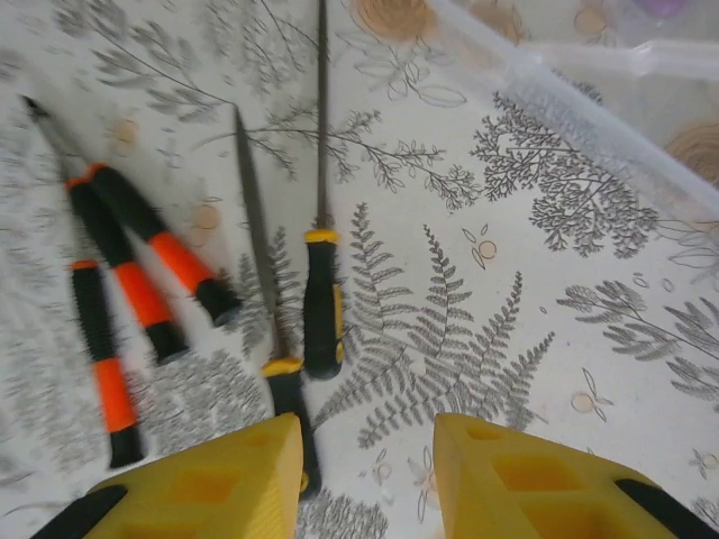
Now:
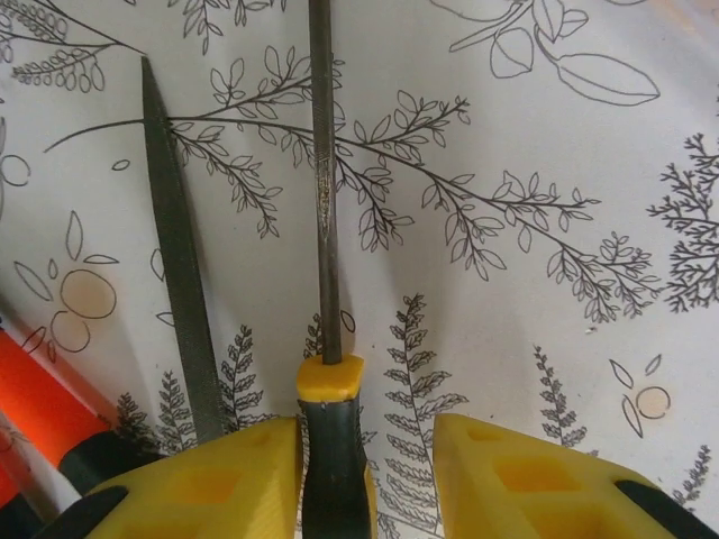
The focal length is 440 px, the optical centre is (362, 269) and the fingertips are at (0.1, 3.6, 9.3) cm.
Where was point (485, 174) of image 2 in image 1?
[391, 143]
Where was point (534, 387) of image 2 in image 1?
[425, 246]
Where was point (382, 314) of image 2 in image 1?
[347, 214]
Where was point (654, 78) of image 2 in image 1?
[462, 94]
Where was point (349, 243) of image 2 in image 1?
[330, 180]
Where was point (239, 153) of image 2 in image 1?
[278, 144]
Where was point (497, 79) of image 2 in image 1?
[391, 101]
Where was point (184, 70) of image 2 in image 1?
[253, 110]
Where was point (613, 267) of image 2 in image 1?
[457, 181]
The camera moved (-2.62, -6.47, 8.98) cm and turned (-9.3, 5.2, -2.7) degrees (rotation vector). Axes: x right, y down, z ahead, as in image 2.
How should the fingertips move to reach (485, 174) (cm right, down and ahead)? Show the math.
In image 1: (391, 143)
Lens distortion: small
Corrected for the turn = (391, 143) rotated by (9.3, -5.2, 2.7) degrees = (360, 62)
Shift in x = 360 - 485 = -125 px
Pixels from centre = 360 - 362 = -2 px
Depth = (focal length × move right - pixels from centre × move ahead) / shift = (440 × (-2.62) - (-2) × 8.98) / (-125) = (-1152.8 - (-17.96)) / (-125) = -1134.84 / (-125) = 9.1 cm
Right of the camera = (x - centre x) × depth / focal length = (485 - 362) × 9.1 / 440 = 2.5 cm
Down from the camera = (y - centre y) × depth / focal length = (174 - 269) × 9.1 / 440 = -2.0 cm
Offset = (right, down, depth) - fingertips = (2.5, -2.0, 9.1) - (0.1, 3.6, 9.3) = (2.4, -5.6, -0.2) cm
Between the fingers? no
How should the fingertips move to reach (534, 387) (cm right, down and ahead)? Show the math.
In image 1: (425, 246)
Lens distortion: small
Corrected for the turn = (425, 246) rotated by (9.3, -5.2, 2.7) degrees = (388, 176)
Shift in y = 176 - 387 = -211 px
Pixels from centre = 176 - 269 = -93 px
Depth = (focal length × move down - pixels from centre × move ahead) / shift = (440 × (-6.47) - (-93) × 8.98) / (-211) = (-2846.8 - (-835.14)) / (-211) = -2011.66 / (-211) = 9.5 cm
Right of the camera = (x - centre x) × depth / focal length = (534 - 362) × 9.5 / 440 = 3.7 cm
Down from the camera = (y - centre y) × depth / focal length = (387 - 269) × 9.5 / 440 = 2.5 cm
Offset = (right, down, depth) - fingertips = (3.7, 2.5, 9.5) - (0.1, 3.6, 9.3) = (3.6, -1.1, 0.2) cm
Between the fingers? maybe
